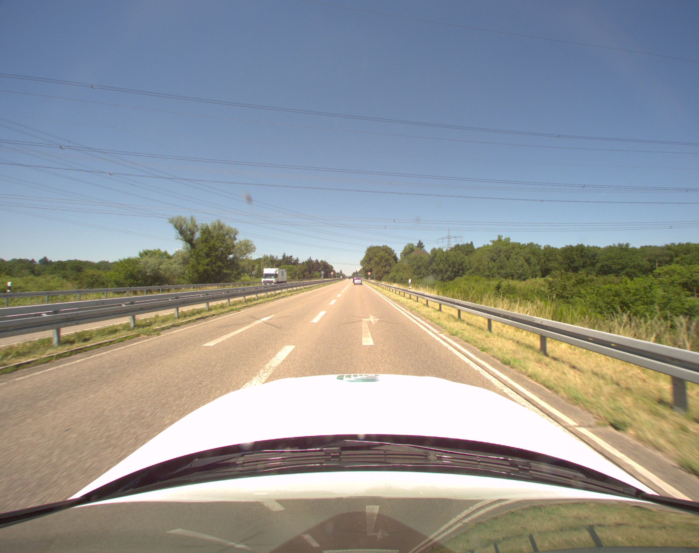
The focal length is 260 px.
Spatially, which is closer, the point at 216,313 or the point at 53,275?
the point at 216,313

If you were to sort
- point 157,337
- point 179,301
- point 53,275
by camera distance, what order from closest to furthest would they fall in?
point 157,337 → point 179,301 → point 53,275

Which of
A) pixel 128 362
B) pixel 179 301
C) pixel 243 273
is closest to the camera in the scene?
pixel 128 362

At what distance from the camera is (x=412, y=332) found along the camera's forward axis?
7.22m

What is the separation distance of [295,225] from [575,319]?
4197 cm

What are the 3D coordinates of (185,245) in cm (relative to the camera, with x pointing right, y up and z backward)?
(-3933, 682, -6072)

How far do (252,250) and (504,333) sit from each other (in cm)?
5967

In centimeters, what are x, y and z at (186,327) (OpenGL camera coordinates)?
(-547, -168, -853)

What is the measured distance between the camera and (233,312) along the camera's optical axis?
11902 millimetres

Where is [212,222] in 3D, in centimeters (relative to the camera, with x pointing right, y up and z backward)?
(-3074, 1112, -5678)

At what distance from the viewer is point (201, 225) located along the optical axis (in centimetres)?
5413

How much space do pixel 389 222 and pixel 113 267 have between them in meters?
46.7

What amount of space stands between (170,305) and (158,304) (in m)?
0.62

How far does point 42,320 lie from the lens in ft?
17.9

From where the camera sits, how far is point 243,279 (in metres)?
75.5

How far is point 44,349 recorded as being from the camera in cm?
557

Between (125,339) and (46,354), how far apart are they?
1.61 m

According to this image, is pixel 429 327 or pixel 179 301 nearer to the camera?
pixel 429 327

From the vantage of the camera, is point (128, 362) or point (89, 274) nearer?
point (128, 362)

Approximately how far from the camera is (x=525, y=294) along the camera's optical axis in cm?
2159

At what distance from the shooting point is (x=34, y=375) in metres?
4.30

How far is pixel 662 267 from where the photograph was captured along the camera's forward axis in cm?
4937

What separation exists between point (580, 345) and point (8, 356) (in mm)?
10065
